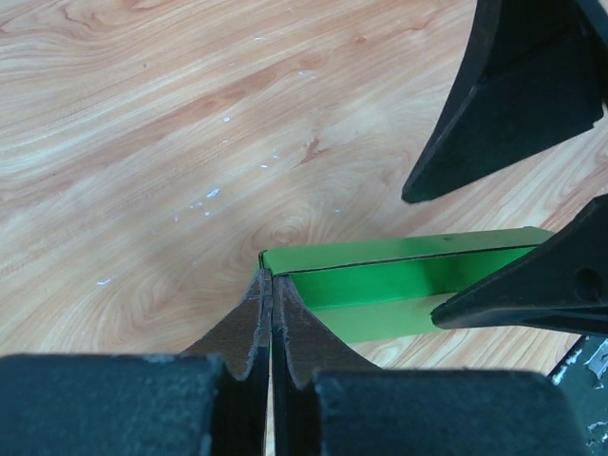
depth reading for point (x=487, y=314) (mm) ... 141
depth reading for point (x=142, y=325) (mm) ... 208
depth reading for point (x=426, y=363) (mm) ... 245
